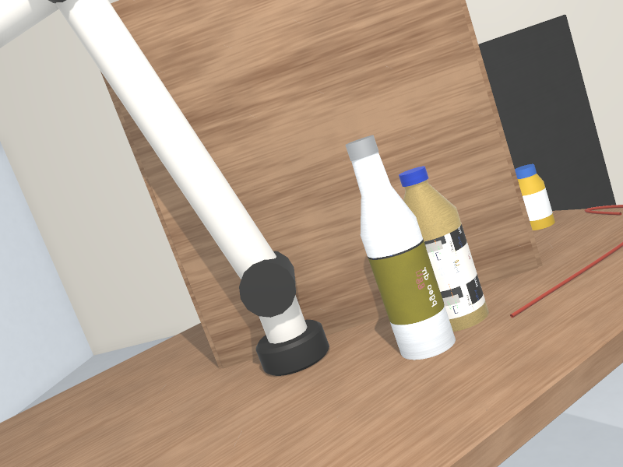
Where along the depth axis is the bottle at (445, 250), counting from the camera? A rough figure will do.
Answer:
67 centimeters.
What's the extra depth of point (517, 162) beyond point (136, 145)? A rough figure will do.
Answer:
175 centimeters.
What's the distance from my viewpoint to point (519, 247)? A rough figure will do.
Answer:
79 centimeters.
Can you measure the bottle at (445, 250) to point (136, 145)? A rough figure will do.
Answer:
39 centimeters.
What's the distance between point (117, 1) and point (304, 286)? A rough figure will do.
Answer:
41 centimeters.
